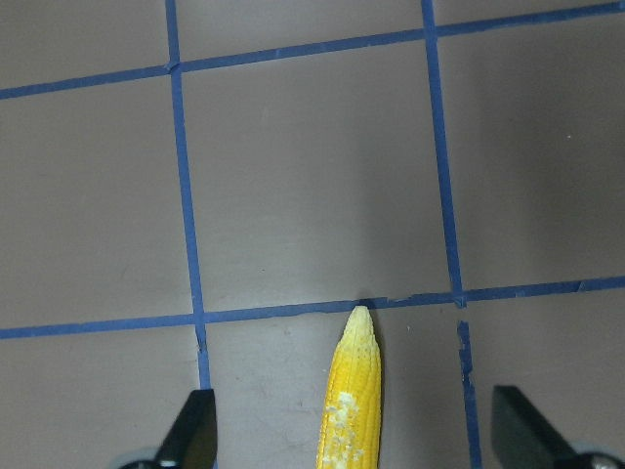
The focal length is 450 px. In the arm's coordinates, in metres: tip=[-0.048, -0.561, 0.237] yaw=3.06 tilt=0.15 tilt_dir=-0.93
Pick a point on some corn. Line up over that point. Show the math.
Corn: pixel (353, 414)
Going straight down, the gripper lands at: (356, 304)
Gap right in the image ≈ -0.004 m
Gap up in the image ≈ -0.087 m
Image right, in the arm's axes = (cos(yaw), sin(yaw)) = (cos(3.06), sin(3.06)) = (-0.997, 0.082)
Image up, in the arm's axes = (-sin(yaw), cos(yaw)) = (-0.082, -0.997)
Move = gap right × image right + gap up × image up = -0.004 × (-0.997, 0.082) + (-0.087) × (-0.082, -0.997) = (0.011, 0.086) m
Goal = tip + move = (-0.048, -0.561) + (0.011, 0.086) = (-0.037, -0.475) m
Length of the move = √(0.011² + 0.086²) = 0.087 m
Already lined up (within 0.02 m)? 0.087 ≥ 0.02, so no
